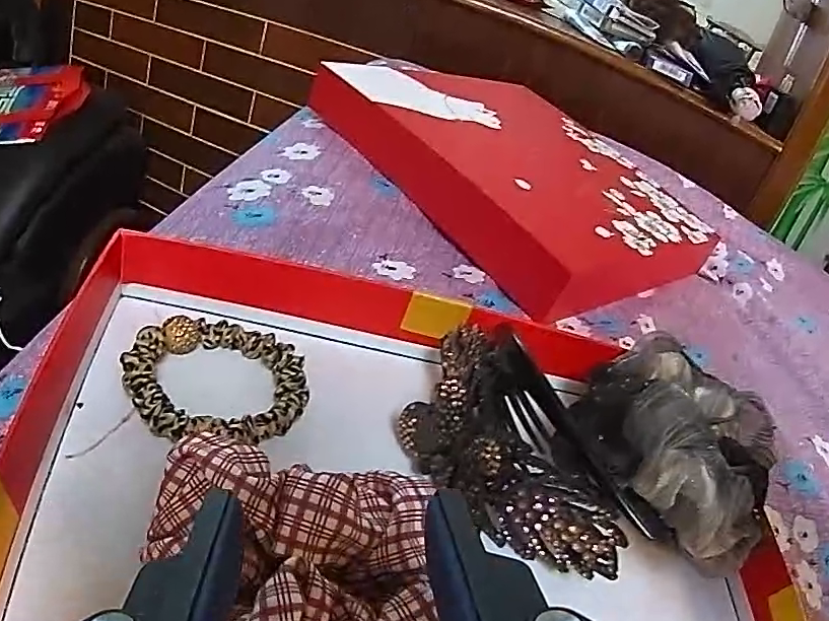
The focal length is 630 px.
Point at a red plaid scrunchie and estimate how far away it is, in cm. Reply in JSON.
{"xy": [342, 612], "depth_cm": 12.9}
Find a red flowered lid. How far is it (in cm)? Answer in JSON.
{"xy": [503, 175], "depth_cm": 34.3}
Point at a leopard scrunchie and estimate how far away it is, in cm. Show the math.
Pixel: (286, 378)
Endpoints: (122, 375), (306, 386)
Size in pixels = sqrt((306 - 122)^2 + (386 - 375)^2) = 184 px
True size: about 6.2 cm
Depth = focal length * true size / size in pixels = 630 * 6.2 / 184 = 21.2 cm
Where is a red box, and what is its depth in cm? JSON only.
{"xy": [262, 268], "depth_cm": 22.6}
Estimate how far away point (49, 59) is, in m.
0.91
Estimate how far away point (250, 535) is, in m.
0.14
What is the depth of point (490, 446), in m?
0.17
